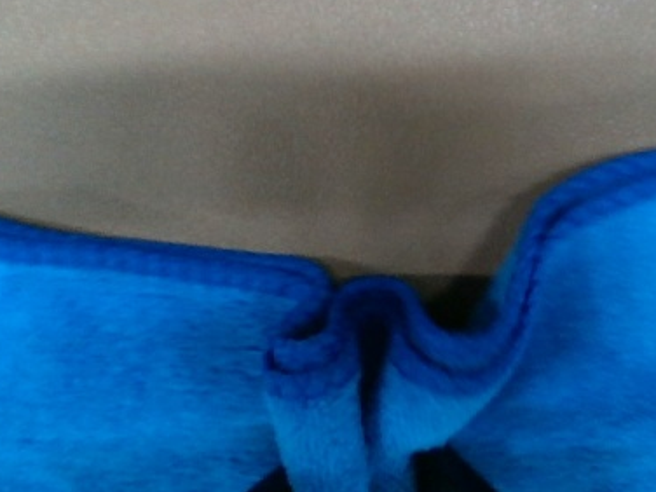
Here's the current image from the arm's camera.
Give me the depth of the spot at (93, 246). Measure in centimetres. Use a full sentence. The picture puts the spot at (93, 246) at a depth of 14.0 cm.
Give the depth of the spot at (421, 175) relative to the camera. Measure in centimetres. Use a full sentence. From where the picture was taken, the spot at (421, 175) is about 13.0 cm away.
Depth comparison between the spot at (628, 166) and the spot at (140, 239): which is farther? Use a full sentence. Comparing how far the spot at (628, 166) and the spot at (140, 239) are from the camera, the farther is the spot at (140, 239).
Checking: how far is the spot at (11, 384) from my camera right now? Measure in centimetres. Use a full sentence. The camera is separated from the spot at (11, 384) by 14.8 cm.
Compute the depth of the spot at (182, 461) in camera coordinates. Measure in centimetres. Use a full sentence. The spot at (182, 461) appears at a camera distance of 14.7 cm.
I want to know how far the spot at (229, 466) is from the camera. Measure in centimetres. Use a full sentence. From the lens, the spot at (229, 466) is about 14.6 cm away.
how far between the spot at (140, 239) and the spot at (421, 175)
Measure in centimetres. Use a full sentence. The straight-line distance between the spot at (140, 239) and the spot at (421, 175) is 5.8 cm.
